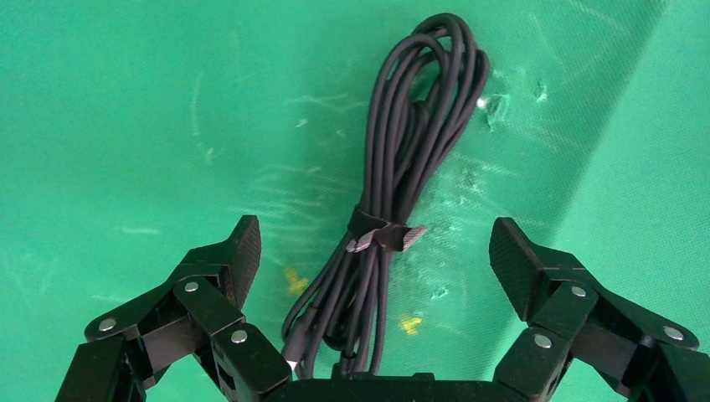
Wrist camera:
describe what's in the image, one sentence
A bundled black cable held by a dark strap lies on a scuffed green surface, with the black jaws of a gripper open on either side of it.
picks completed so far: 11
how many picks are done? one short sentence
11 picks are done so far.
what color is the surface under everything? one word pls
Green
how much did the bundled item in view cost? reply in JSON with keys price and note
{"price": null, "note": "can't tell the price from a photo"}
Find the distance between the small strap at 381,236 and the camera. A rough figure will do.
16 cm
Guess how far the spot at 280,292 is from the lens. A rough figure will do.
19 cm
